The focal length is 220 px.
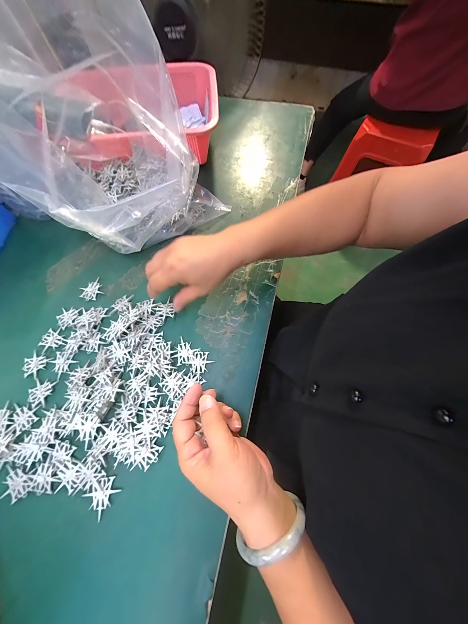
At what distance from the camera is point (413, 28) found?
27.50 inches

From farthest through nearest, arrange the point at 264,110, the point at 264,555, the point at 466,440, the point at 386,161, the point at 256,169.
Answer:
the point at 386,161 → the point at 264,110 → the point at 256,169 → the point at 264,555 → the point at 466,440

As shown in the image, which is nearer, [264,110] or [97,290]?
[97,290]

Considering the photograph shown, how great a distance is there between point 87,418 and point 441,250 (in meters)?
0.401

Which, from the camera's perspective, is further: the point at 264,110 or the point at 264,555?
the point at 264,110

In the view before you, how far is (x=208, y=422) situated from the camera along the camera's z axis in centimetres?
19.9

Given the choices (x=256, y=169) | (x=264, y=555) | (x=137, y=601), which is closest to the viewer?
(x=264, y=555)

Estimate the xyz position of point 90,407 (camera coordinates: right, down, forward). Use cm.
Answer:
(-18.0, 12.0, 27.5)

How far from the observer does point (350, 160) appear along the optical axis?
1103 millimetres

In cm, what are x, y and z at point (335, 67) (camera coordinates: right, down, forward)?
(64.7, -155.7, 140.0)

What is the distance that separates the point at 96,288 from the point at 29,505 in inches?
10.72

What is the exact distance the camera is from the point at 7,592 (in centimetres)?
22.2

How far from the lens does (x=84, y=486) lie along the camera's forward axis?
9.79 inches

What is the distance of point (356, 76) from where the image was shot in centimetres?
150.5

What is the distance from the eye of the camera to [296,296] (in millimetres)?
1152

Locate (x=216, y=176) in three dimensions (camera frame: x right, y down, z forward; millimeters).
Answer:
(-35, -265, 431)

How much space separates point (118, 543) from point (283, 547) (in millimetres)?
182

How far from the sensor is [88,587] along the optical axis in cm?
22.2

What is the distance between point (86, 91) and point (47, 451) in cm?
54.5

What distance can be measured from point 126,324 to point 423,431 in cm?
32.5

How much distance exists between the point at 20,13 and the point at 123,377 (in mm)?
615

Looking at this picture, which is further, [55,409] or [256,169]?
[256,169]

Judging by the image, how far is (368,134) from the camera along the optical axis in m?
0.884
